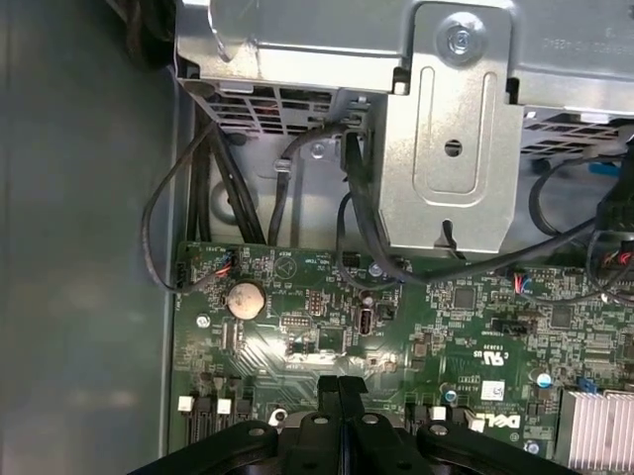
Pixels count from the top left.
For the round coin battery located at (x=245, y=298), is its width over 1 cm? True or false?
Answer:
true
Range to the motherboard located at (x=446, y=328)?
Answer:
22.5 cm
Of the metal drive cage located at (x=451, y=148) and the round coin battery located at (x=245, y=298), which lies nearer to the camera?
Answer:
the metal drive cage
